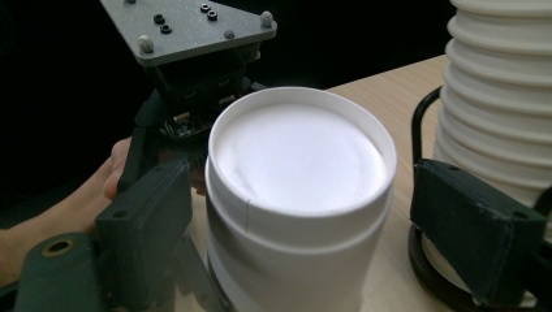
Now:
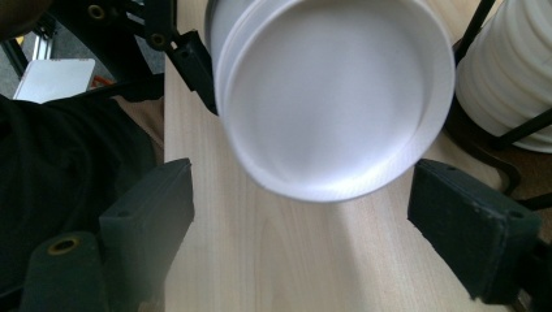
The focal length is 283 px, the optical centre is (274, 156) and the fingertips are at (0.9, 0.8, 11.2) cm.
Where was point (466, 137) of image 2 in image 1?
[447, 296]
